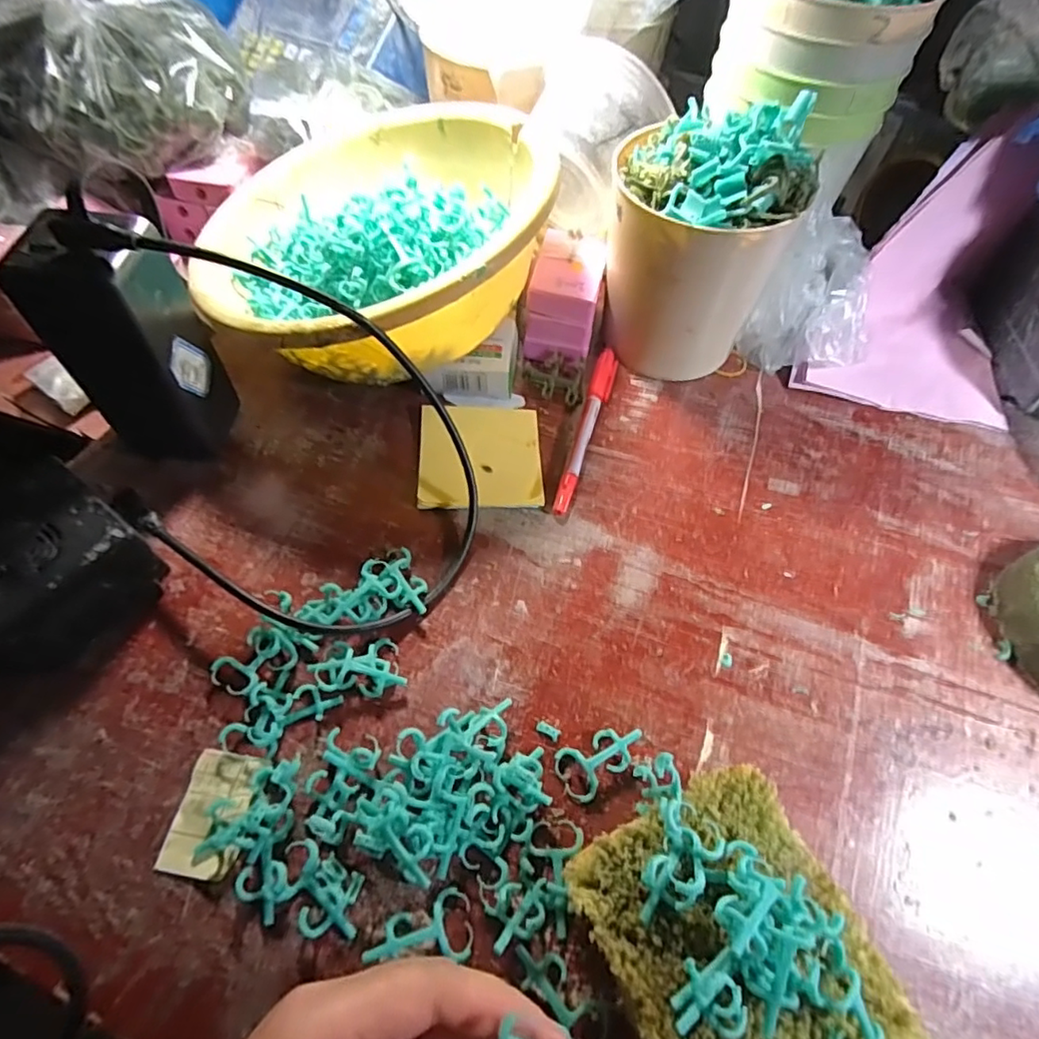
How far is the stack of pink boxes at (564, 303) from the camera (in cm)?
40.2
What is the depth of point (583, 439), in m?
0.373
